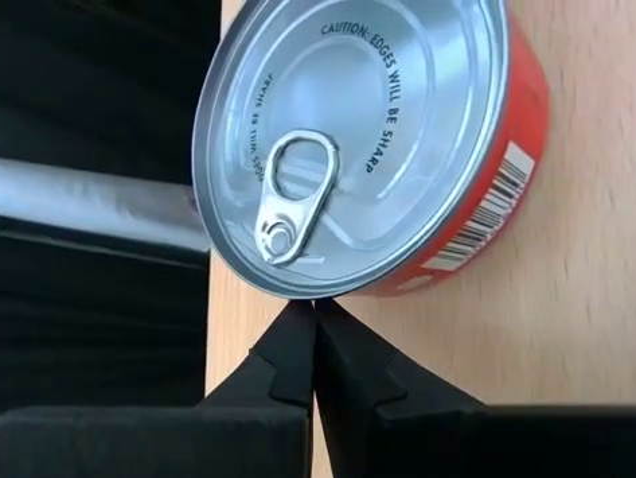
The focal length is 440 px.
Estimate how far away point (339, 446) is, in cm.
8.1
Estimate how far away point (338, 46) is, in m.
0.11
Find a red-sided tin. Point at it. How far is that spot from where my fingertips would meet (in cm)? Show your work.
Where the fingertips would meet: at (309, 322), depth ≈ 11.0 cm
Red-sided tin: at (366, 142), depth ≈ 10.0 cm
Ahead = object depth − fingertip depth = 10.0 − 11.0 = -1.0 cm
Right of the fingertips ≈ 1.2 cm
Down from the fingertips ≈ -4.3 cm
Straight-line distance = √(ahead² + right² + down²) = √((-1.0)² + 1.2² + (-4.3)²) = 4.6 cm
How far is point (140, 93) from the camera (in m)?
1.09
